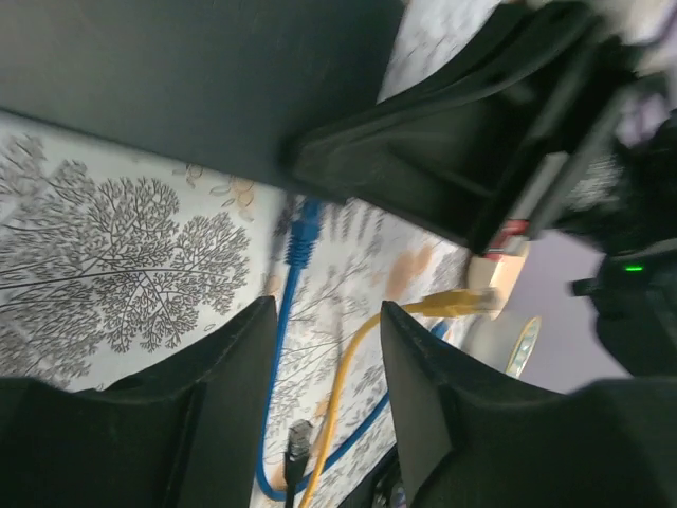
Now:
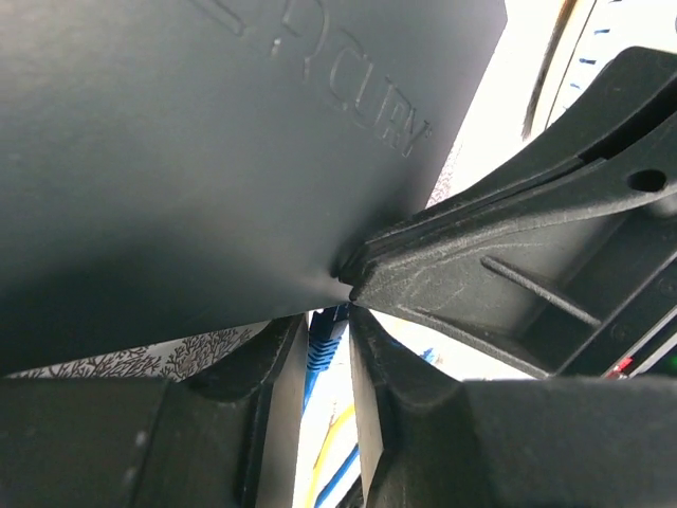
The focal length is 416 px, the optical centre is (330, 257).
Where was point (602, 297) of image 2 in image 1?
[489, 174]
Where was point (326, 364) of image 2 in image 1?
[305, 262]
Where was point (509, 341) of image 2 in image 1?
[429, 221]
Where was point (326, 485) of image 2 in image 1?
[346, 436]
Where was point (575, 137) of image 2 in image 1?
[457, 69]
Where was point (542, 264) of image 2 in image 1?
[439, 152]
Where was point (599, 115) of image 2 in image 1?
[474, 54]
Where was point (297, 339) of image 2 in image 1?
on the gripper
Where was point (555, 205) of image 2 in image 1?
[429, 105]
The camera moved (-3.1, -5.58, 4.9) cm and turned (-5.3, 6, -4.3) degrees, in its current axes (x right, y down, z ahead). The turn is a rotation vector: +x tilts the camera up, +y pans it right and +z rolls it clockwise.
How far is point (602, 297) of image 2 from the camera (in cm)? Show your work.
Match in image 1: (489, 174)
Lens distortion: small
Corrected for the turn = (489, 174) rotated by (5.3, -6, 4.3) degrees = (451, 147)
Shift in x = 451 − 602 = -151 px
Pixels from centre = 451 − 330 = 121 px
Depth = (focal length × move right − pixels from centre × move ahead) / shift = (416 × (-3.1) − 121 × 4.9) / (-151) = (-1289.6 − 592.9) / (-151) = -1882.5 / (-151) = 12.5 cm
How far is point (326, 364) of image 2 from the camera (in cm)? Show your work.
Match in image 1: (305, 262)
Lens distortion: small
Corrected for the turn = (305, 262) rotated by (5.3, -6, 4.3) degrees = (262, 220)
Shift in y = 220 − 364 = -144 px
Pixels from centre = 220 − 257 = -37 px
Depth = (focal length × move down − pixels from centre × move ahead) / shift = (416 × (-5.58) − (-37) × 4.9) / (-144) = (-2321.28 − (-181.3)) / (-144) = -2139.98 / (-144) = 14.9 cm
